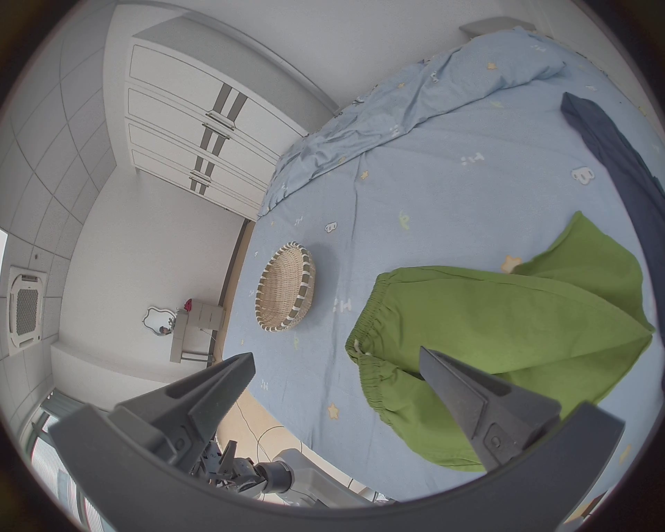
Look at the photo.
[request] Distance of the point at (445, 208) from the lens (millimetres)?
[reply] Measured from the camera, the point at (445, 208) is 301 mm away.
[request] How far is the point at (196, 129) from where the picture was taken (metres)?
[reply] Relative to the camera, the point at (196, 129) sits at a depth of 0.947 m.
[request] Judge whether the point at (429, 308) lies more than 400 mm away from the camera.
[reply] No
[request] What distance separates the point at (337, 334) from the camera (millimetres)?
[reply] Looking through the camera, the point at (337, 334) is about 389 mm away.
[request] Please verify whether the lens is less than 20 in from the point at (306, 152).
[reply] No
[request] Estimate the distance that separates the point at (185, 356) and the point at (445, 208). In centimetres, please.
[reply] The distance separating the point at (185, 356) and the point at (445, 208) is roughly 354.4 cm.
